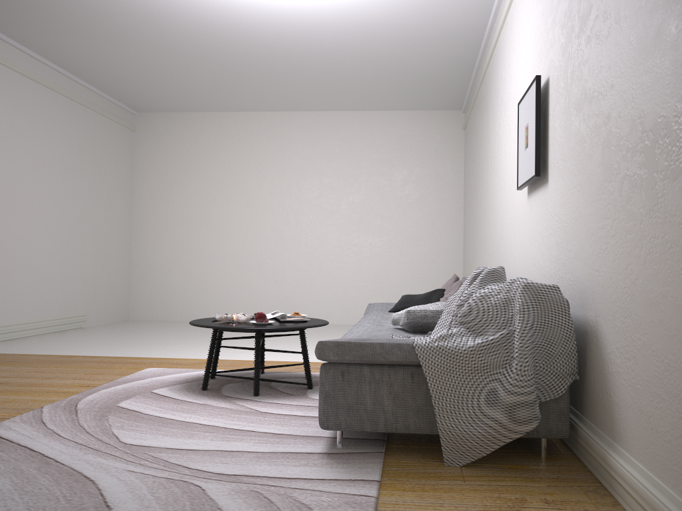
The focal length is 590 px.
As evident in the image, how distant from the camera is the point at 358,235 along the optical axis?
8.82m

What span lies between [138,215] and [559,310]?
7.95 m

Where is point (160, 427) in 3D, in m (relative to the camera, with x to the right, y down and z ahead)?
(-1.00, 0.85, 2.91)

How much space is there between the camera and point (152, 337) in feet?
22.4

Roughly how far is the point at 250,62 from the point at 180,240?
3.31 meters

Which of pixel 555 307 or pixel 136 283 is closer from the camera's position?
pixel 555 307

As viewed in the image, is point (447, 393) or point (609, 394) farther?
point (447, 393)

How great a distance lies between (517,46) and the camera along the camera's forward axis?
4322 mm

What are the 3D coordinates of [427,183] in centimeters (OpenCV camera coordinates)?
(94, -108, 876)

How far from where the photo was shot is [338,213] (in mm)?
8860

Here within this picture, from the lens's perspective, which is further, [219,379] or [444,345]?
[219,379]

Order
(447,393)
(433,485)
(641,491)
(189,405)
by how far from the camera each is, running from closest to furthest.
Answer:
(641,491) → (433,485) → (447,393) → (189,405)

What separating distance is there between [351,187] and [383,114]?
1.19 m

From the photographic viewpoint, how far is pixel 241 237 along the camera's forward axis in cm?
897

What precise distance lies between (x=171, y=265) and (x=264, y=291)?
4.94 ft

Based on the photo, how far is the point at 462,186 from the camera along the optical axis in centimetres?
872

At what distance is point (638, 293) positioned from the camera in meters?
1.96

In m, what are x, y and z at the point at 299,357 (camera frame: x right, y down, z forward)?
(-0.60, 0.94, 5.44)

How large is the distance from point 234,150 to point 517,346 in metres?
7.37

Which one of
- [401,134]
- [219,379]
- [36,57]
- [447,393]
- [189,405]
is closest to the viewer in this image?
[447,393]

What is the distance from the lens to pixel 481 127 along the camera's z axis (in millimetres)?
6599

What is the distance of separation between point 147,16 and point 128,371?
11.1ft

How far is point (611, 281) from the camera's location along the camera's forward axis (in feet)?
7.32
